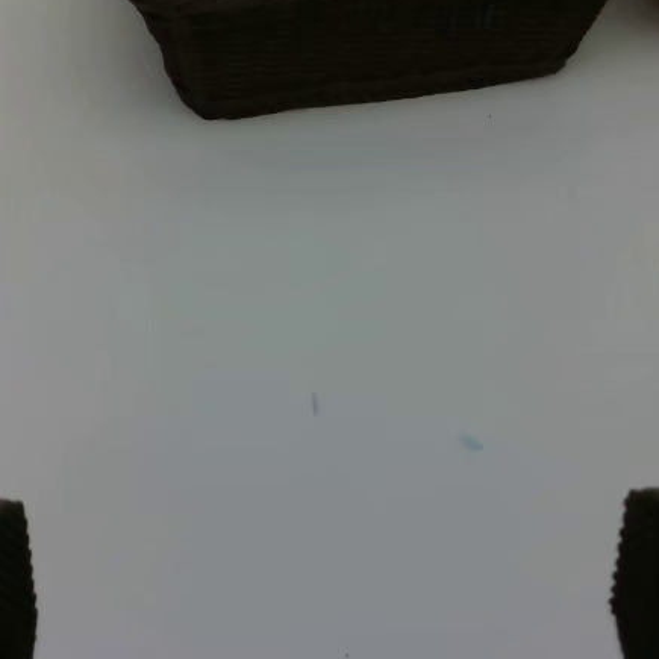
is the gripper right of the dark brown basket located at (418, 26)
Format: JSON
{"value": false}
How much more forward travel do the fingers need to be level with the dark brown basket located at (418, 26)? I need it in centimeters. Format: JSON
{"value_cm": 39.9}
